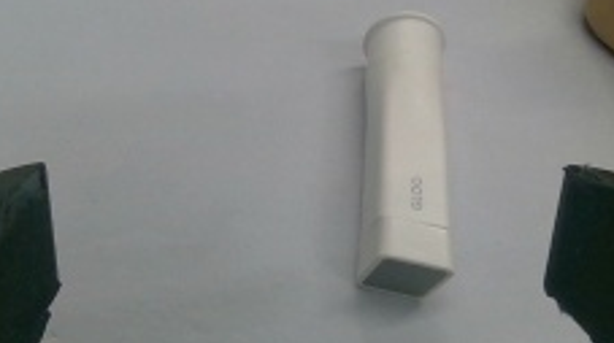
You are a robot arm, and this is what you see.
Considering the gripper fingers open to 0.04 m, is the smooth white plastic tube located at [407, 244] too wide to fit between them? (yes/no)
Answer:
no
Keeping the camera still, which direction would the smooth white plastic tube have to move to be centred left-to-right in the image? Answer left or right.
Answer:
left
